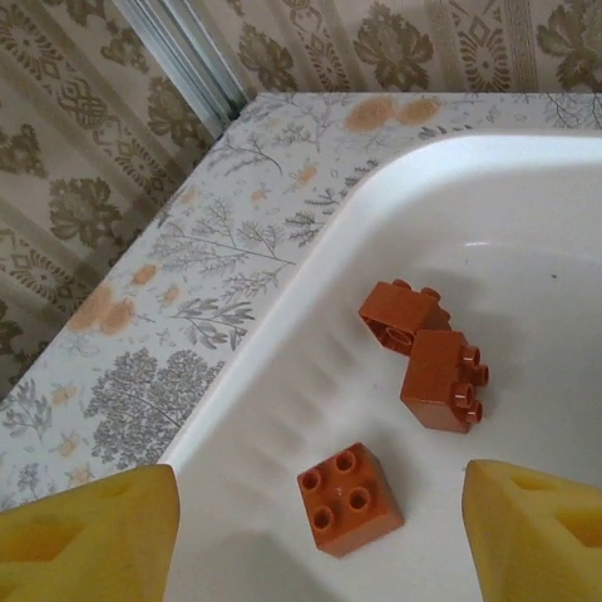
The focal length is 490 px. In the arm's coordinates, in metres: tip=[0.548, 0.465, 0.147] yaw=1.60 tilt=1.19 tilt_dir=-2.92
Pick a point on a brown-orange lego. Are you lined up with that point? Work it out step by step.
Brown-orange lego: at (351, 507)
Spot straight below the gripper: (459, 588)
Error right in the image: about -0.030 m
Error up in the image: about 0.027 m
Image right, in the arm's axes = (cos(yaw), sin(yaw)) = (cos(1.60), sin(1.60)) = (-0.029, 1.000)
Image up, in the arm's axes = (-sin(yaw), cos(yaw)) = (-1.000, -0.029)
Move = error right * image right + error up * image up = -0.030 * (-0.029, 1.000) + 0.027 * (-1.000, -0.029) = (-0.026, -0.031) m
New position = tip + move = (0.548, 0.465) + (-0.026, -0.031) = (0.522, 0.434) m
Distance to move = sqrt((-0.026)^2 + (-0.031)^2) = 0.040 m
Lined up (within 0.02 m)? 0.040 >= 0.02, so no
